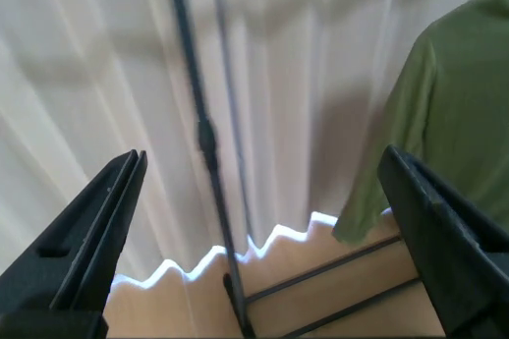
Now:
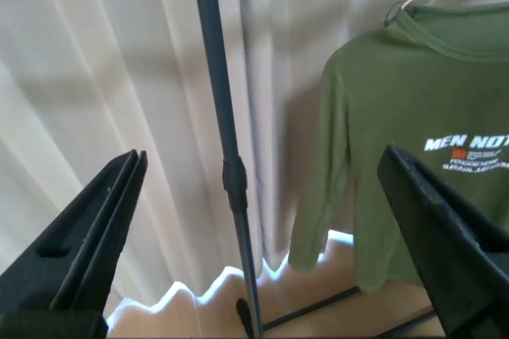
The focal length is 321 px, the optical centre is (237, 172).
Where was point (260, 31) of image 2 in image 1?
[234, 14]
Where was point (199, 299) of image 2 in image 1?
[188, 275]
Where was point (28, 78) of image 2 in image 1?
[27, 57]
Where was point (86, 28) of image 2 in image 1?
[78, 13]
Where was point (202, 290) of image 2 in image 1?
[191, 266]
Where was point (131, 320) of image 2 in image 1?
[123, 296]
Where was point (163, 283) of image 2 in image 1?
[154, 258]
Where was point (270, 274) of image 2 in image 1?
[256, 251]
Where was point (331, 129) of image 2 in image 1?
moved
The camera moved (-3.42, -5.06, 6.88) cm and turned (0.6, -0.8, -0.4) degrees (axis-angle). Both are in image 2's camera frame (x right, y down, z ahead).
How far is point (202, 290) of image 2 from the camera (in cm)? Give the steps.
Match in image 1: (191, 266)
Lens distortion: small
Corrected for the turn = (191, 266) rotated by (-0.6, 0.8, 0.4) degrees = (195, 269)
Shift in y = 269 - 290 = -21 px
Pixels from centre = 269 - 172 = 97 px
Depth = (focal length * move down - pixels from centre * move ahead) / shift = (321 * (-5.06) - 97 * 6.88) / (-21) = (-1624.26 - 667.36) / (-21) = -2291.62 / (-21) = 109.1 cm
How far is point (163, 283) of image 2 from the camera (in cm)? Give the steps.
Match in image 1: (154, 258)
Lens distortion: small
Corrected for the turn = (154, 258) rotated by (-0.6, 0.8, 0.4) degrees = (158, 261)
Shift in y = 261 - 283 = -22 px
Pixels from centre = 261 - 172 = 89 px
Depth = (focal length * move down - pixels from centre * move ahead) / shift = (321 * (-5.06) - 89 * 6.88) / (-22) = (-1624.26 - 612.32) / (-22) = -2236.58 / (-22) = 101.7 cm
